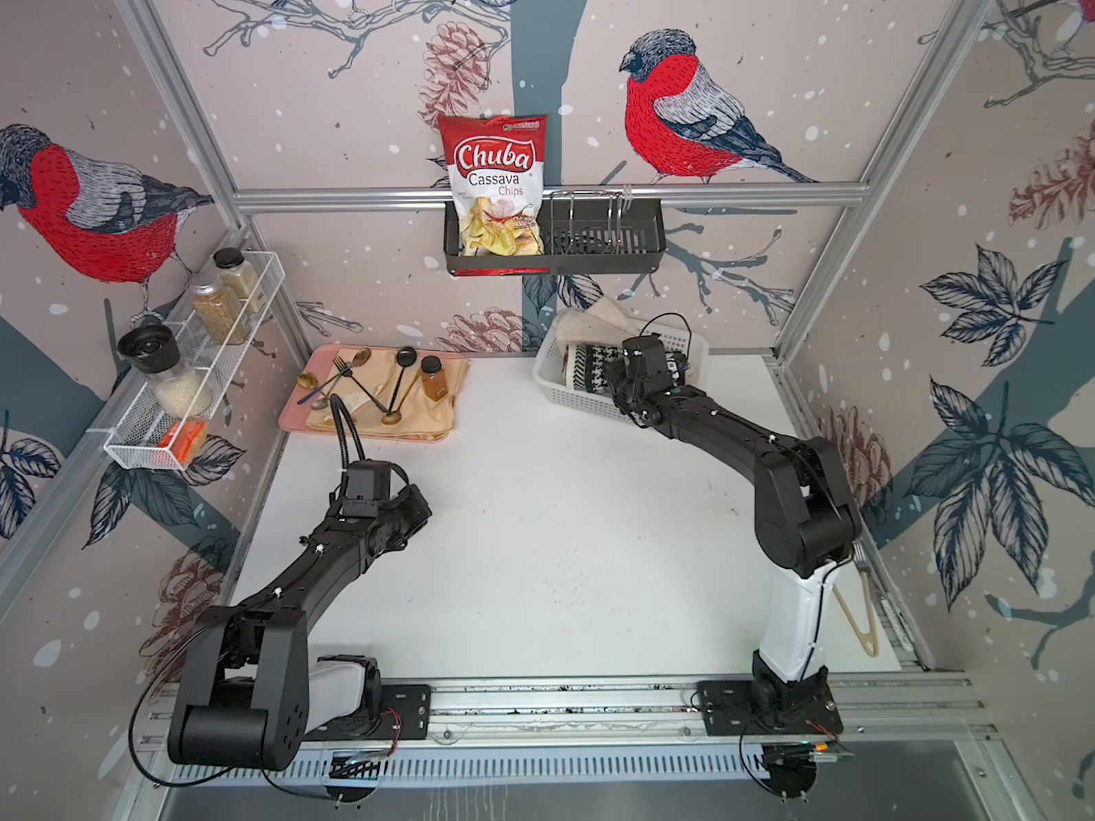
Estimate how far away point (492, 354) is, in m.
1.278
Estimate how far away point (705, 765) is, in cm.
70.6
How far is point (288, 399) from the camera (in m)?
1.136
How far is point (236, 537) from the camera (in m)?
0.981
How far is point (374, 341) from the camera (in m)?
1.243
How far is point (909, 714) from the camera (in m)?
0.751
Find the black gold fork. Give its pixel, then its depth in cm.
(341, 366), 120.2 cm
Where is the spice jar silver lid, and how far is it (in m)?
(219, 310), 0.763 m
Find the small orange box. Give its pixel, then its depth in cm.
(182, 439), 66.8 cm
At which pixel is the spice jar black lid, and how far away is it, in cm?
(235, 274), 81.7 cm
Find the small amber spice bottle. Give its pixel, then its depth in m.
(435, 386), 1.099 m
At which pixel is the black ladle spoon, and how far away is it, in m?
(406, 357), 1.216 m
